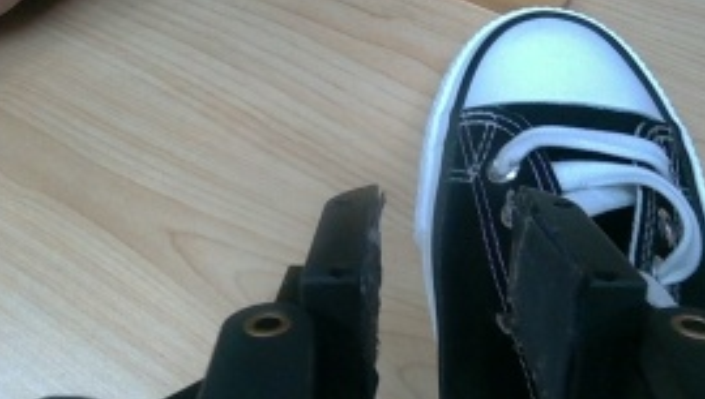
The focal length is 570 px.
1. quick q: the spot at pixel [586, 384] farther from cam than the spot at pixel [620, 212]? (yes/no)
No.
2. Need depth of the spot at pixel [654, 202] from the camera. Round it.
5 in.
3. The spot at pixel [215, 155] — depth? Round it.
9 in.
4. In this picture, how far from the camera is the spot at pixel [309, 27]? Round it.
10 in.
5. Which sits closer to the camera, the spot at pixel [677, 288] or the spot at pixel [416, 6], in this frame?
The spot at pixel [677, 288].
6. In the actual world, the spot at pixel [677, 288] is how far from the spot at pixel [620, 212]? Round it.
1 in.
